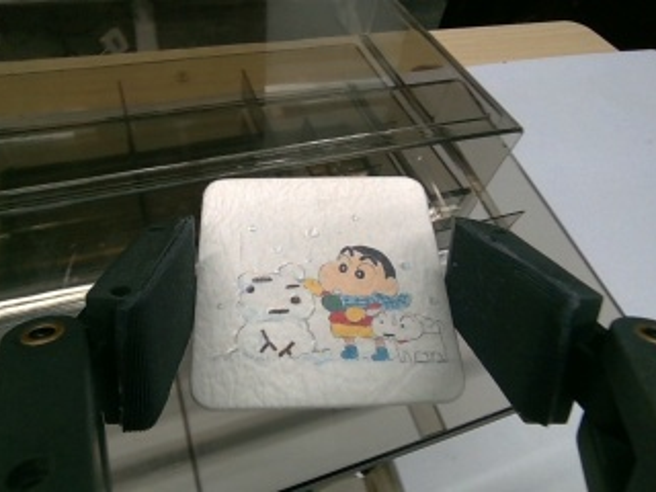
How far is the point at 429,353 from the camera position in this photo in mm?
89

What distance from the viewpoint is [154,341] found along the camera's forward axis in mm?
69

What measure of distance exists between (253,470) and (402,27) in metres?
0.226

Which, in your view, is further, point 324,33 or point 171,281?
point 324,33

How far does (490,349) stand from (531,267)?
1.8 cm

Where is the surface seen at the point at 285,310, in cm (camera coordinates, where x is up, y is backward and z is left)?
(-1.3, -8.9, 0.9)

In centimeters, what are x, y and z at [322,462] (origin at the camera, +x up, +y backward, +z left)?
(-9.5, -19.5, 0.3)

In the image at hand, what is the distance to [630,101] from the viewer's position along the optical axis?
0.418m

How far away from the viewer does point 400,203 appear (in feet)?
0.337

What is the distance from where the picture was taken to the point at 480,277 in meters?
0.087

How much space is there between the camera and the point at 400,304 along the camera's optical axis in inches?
3.64

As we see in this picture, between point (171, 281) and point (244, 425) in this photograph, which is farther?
point (244, 425)

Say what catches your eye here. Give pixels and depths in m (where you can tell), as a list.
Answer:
- smoky clear box [167, 134]
- white square card [324, 298]: 0.091 m

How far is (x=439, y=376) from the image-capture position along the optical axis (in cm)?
8.7

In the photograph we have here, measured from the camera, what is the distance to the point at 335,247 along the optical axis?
0.096 meters

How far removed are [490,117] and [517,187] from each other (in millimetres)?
31

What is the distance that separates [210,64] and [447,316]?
219 millimetres

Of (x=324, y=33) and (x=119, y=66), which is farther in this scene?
(x=324, y=33)
